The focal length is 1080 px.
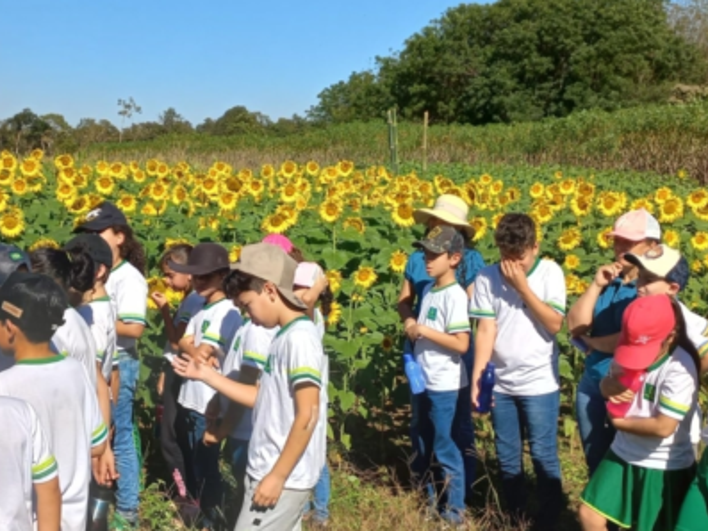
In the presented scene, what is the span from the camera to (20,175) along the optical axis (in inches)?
284

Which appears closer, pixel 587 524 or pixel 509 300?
pixel 587 524

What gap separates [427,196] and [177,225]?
2.11 meters

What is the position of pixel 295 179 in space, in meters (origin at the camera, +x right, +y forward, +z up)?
(-0.46, 8.39, 0.67)

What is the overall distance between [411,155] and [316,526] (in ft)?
87.2

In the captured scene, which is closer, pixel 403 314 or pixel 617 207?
pixel 403 314

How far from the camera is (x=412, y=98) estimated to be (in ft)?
188

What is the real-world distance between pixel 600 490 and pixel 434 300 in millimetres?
1138

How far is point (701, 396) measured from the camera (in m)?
6.15

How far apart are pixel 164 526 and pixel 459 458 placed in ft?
4.15

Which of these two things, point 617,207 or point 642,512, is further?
point 617,207

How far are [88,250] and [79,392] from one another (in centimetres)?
103

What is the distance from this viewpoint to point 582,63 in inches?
2118

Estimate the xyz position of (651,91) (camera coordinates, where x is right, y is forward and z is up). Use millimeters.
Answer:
(13887, 52076, 8154)

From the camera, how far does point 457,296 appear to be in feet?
14.6

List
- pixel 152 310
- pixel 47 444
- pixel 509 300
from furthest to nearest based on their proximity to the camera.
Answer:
1. pixel 152 310
2. pixel 509 300
3. pixel 47 444

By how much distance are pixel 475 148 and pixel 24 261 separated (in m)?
29.0

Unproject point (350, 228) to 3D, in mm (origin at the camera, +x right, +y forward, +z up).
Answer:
(-24, 6099, 206)

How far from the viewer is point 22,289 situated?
9.14 ft

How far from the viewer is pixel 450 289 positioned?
4480mm

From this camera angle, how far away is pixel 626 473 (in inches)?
144

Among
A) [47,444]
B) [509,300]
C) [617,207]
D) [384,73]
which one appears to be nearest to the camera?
[47,444]

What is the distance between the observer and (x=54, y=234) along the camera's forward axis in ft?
19.1
